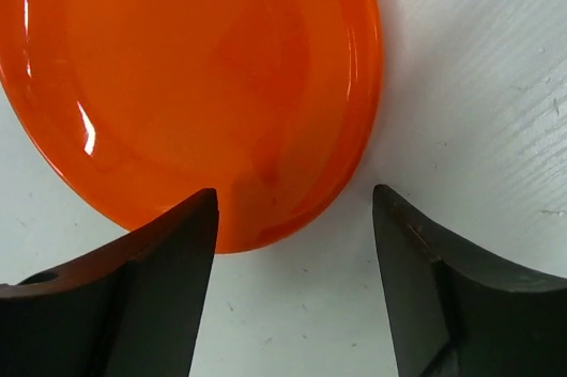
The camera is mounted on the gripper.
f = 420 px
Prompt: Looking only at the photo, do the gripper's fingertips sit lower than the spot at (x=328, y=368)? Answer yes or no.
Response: No

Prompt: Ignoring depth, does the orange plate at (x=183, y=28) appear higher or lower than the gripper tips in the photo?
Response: Higher

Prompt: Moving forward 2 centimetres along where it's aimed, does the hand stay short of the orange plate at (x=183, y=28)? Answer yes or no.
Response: Yes

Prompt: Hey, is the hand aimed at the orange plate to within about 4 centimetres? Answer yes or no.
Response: No

